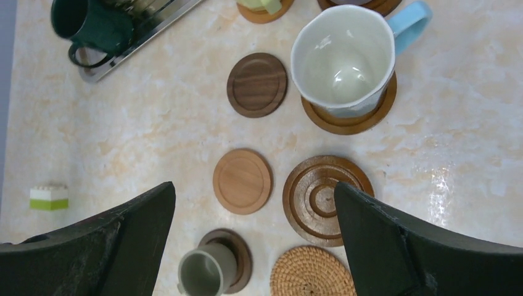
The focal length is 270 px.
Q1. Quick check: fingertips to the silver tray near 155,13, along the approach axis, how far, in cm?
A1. 38.1 centimetres in the pointing direction.

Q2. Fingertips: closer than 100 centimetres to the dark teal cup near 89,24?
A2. Yep

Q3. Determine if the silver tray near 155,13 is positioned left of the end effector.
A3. Yep

